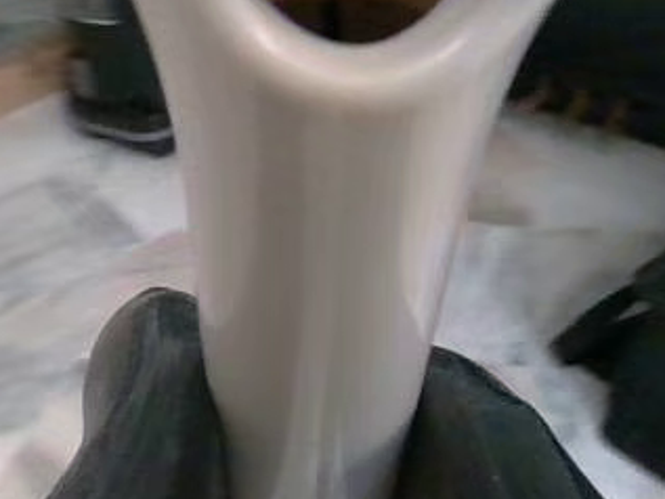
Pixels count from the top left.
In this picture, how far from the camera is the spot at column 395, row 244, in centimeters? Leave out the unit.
6.4
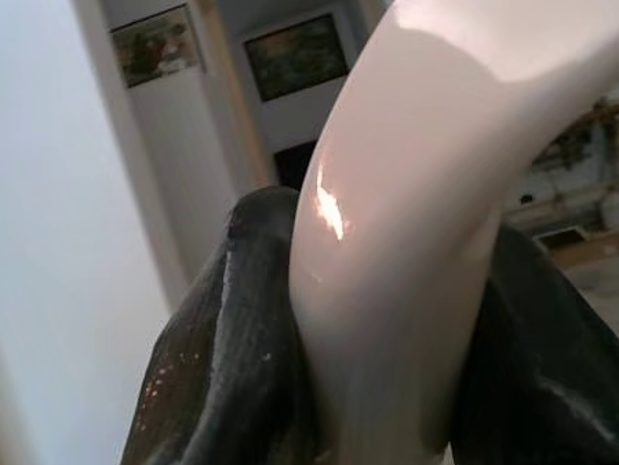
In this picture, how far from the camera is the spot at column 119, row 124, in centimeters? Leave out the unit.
97.0
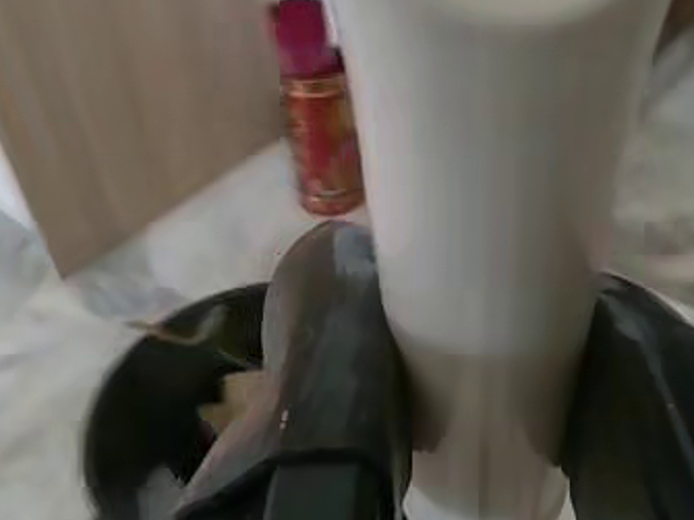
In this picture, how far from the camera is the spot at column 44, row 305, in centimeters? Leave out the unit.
118.4
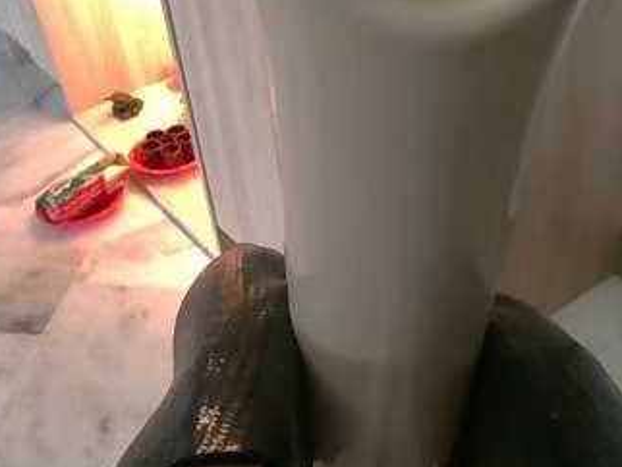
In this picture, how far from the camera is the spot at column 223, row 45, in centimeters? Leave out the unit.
90.5
